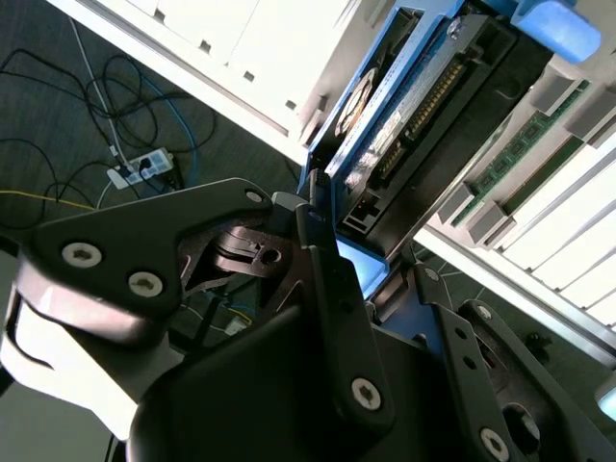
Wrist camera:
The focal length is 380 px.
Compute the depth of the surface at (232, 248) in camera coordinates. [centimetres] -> 11.0 cm
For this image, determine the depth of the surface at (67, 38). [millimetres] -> 1081 mm
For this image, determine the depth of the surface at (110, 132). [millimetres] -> 1216 mm
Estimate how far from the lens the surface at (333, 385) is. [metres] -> 0.065 m
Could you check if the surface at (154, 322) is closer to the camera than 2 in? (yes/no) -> No
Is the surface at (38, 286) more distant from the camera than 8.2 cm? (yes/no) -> No
